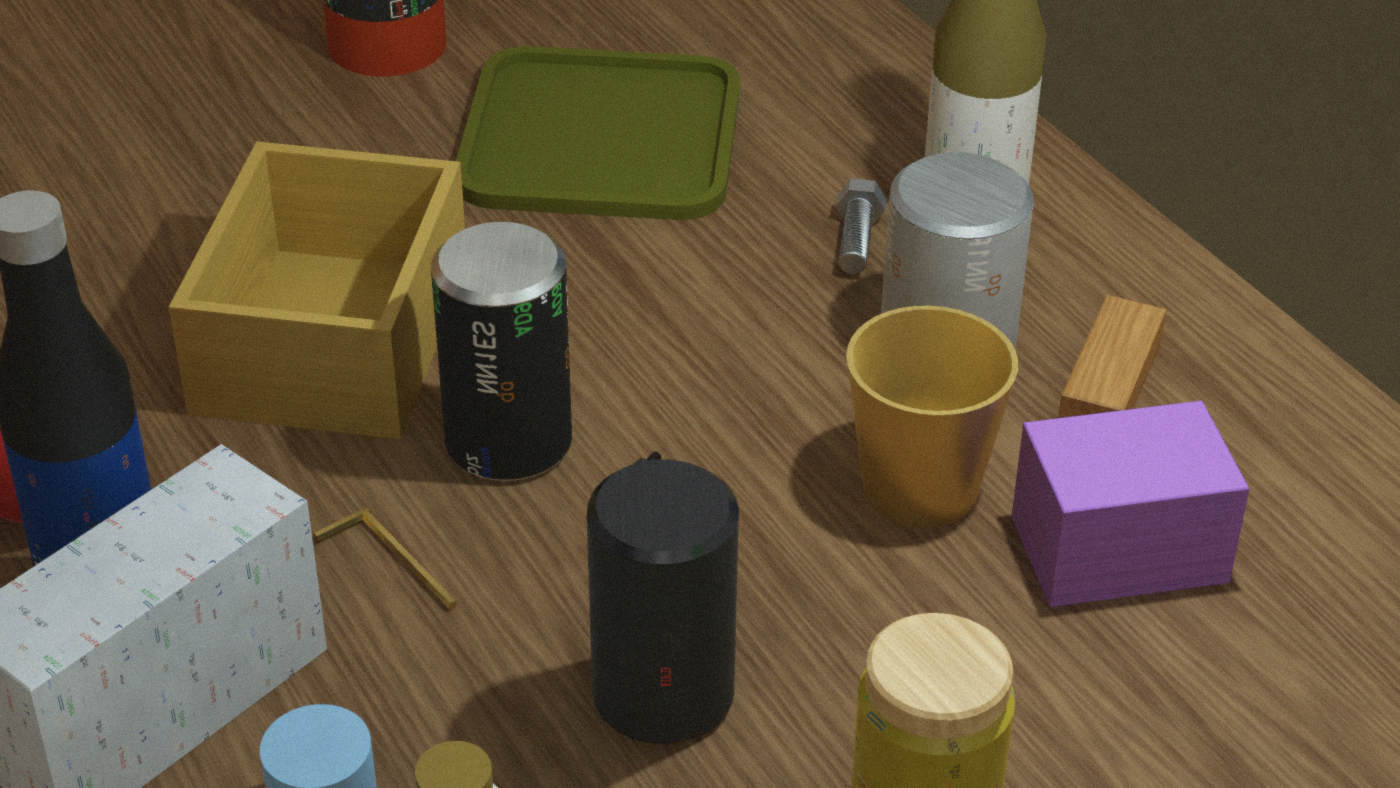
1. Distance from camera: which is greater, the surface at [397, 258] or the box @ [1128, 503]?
surface at [397, 258]
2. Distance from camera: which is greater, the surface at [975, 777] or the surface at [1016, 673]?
surface at [1016, 673]
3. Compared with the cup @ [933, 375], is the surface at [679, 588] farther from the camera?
no
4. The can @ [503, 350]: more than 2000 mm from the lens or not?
no
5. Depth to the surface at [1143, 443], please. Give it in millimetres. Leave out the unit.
1160
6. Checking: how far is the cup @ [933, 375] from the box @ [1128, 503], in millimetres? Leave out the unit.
139
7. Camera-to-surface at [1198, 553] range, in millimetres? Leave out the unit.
1159
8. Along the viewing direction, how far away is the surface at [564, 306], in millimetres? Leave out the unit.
1183
